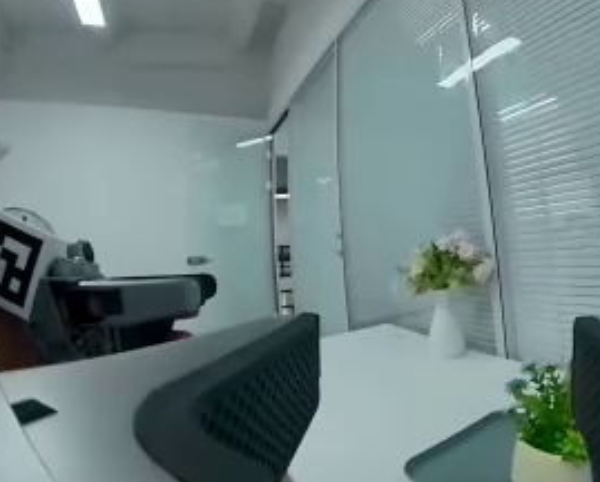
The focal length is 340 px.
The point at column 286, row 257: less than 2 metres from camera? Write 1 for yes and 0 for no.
0
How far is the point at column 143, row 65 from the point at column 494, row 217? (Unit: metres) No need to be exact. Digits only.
3.1
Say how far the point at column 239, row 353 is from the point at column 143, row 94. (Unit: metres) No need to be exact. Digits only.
3.3
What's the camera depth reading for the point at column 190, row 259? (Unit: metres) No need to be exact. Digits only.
3.0
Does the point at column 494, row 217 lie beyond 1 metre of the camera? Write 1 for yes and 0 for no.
0
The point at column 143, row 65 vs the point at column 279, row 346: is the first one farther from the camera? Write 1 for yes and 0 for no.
1
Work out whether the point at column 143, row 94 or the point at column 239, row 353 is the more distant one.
point at column 143, row 94
